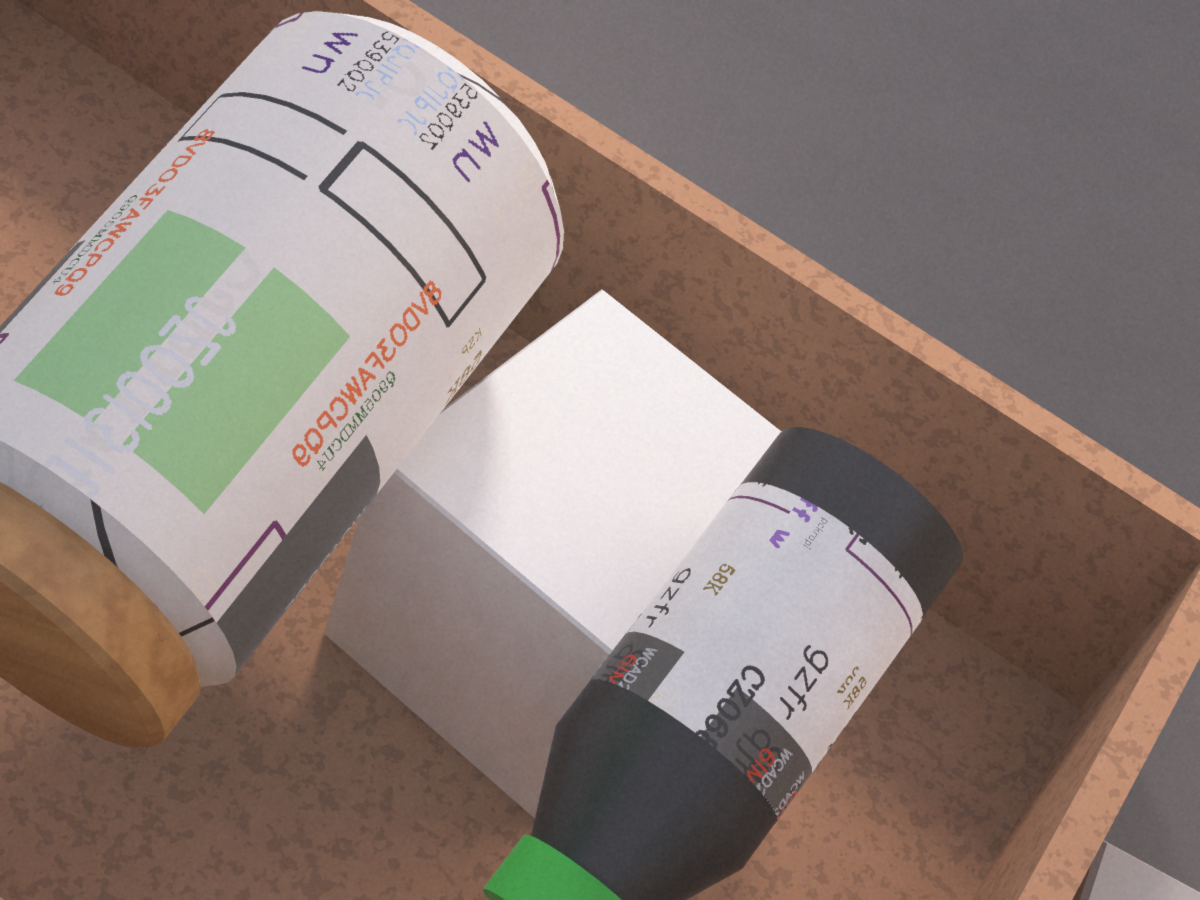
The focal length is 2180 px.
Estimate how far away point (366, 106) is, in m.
0.425
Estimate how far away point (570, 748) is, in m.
0.419
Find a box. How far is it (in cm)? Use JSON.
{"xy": [538, 532], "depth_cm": 46.2}
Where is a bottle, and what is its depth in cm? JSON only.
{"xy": [734, 679], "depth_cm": 41.4}
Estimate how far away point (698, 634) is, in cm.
41.9
